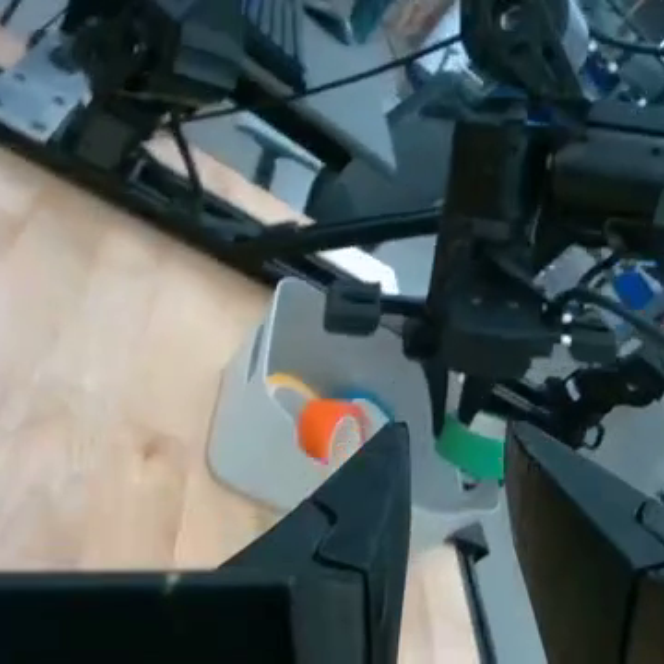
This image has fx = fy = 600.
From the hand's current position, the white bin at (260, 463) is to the left.
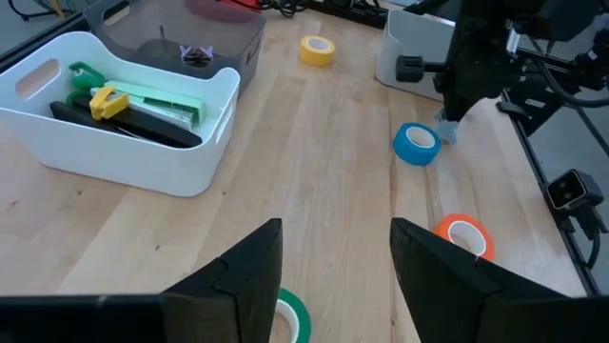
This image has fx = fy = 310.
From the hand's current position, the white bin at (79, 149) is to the left.
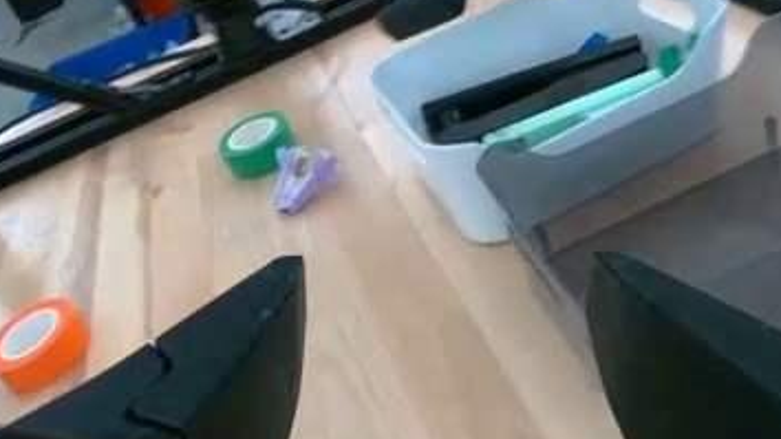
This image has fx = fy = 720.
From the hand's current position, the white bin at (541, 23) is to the right.
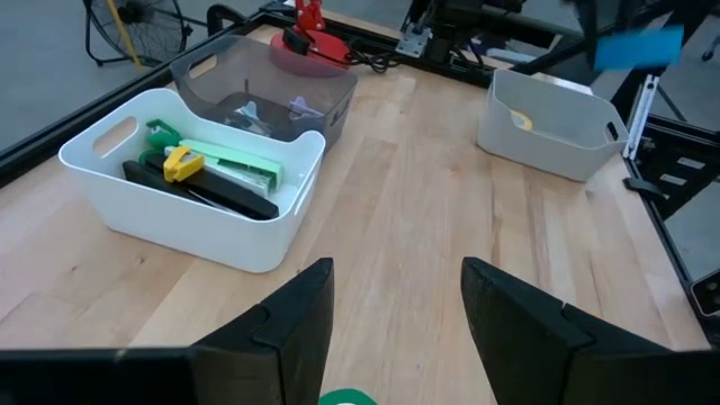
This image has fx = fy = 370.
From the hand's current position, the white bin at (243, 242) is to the left.
